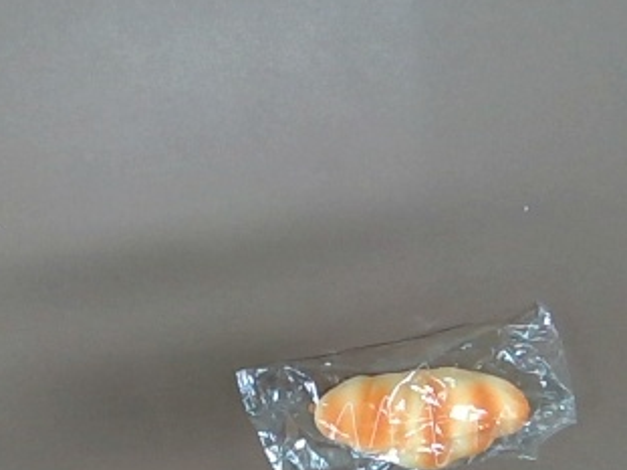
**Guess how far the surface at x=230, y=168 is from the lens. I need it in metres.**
Its depth is about 0.482 m.

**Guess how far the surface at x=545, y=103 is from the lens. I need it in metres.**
Its depth is about 0.500 m.

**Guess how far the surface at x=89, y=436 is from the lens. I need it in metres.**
Its depth is about 0.491 m.

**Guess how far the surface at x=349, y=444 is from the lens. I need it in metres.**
Its depth is about 0.491 m.

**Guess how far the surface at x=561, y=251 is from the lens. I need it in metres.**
Its depth is about 0.514 m.

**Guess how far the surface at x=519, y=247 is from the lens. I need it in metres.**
Its depth is about 0.510 m.

